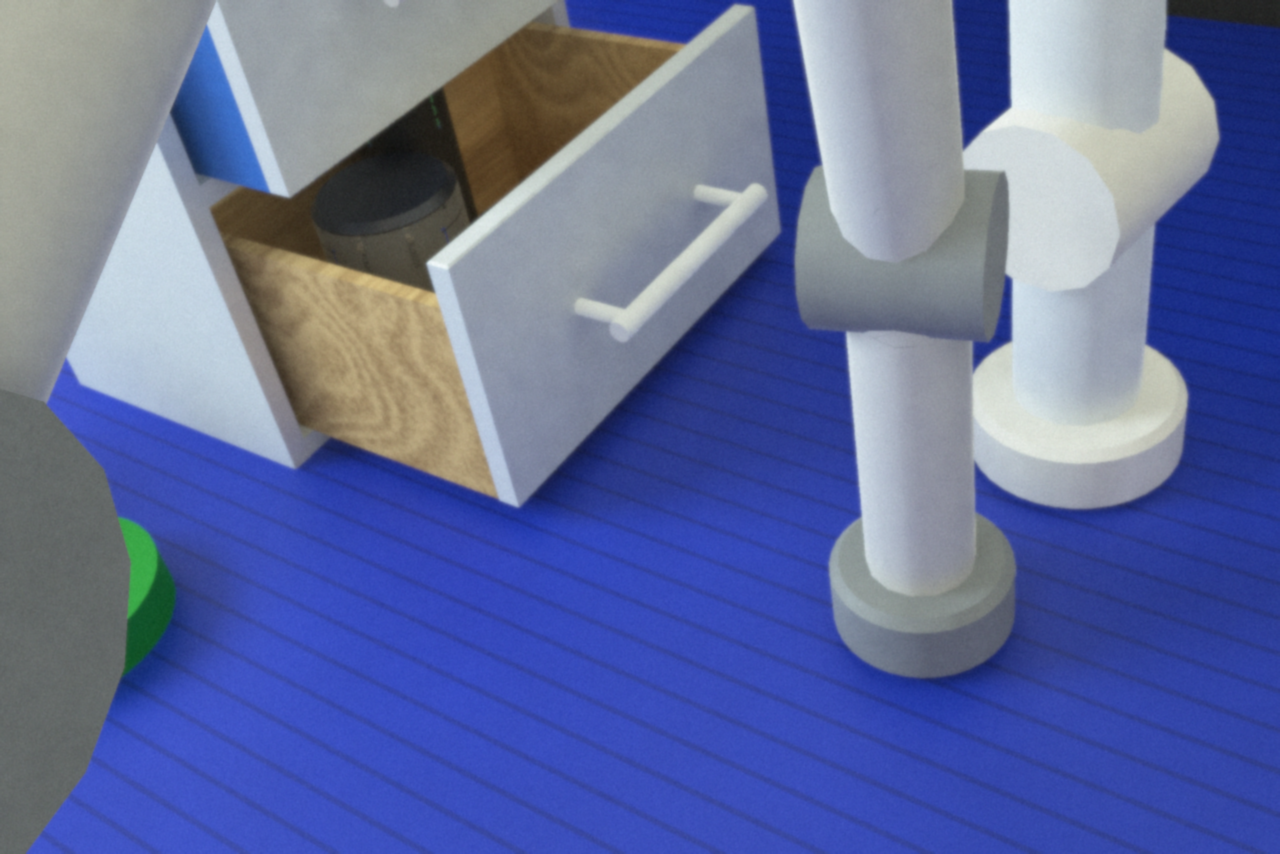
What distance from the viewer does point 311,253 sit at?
2.560ft

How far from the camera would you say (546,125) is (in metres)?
0.864

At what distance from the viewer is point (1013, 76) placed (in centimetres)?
55.3

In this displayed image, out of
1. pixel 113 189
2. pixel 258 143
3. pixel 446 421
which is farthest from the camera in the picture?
pixel 446 421

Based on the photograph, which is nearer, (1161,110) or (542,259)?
(1161,110)

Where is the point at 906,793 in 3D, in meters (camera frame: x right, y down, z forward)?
(0.101, 0.138, 0.542)

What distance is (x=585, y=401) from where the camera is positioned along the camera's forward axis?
702 mm

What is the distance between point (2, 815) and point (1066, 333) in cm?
51.3

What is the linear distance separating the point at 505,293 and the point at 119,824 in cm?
27.4

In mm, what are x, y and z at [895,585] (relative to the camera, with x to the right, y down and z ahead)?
(102, 63, 570)

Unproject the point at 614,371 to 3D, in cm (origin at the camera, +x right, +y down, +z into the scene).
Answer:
(-1.3, -2.8, 71.7)

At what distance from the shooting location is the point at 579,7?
44.87 inches

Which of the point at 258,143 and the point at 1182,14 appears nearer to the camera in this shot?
the point at 258,143

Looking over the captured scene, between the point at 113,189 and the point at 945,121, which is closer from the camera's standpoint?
the point at 113,189

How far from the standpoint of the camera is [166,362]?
76.0 cm

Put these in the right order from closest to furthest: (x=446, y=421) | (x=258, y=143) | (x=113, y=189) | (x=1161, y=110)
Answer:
(x=113, y=189)
(x=1161, y=110)
(x=258, y=143)
(x=446, y=421)

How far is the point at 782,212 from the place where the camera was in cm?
86.3

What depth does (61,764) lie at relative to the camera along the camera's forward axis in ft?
0.537

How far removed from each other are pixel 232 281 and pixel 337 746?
22.8cm

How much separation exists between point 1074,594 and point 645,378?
25.8cm

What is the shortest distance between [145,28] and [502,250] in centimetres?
45.9

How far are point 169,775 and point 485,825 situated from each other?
0.146m

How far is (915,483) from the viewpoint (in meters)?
0.530
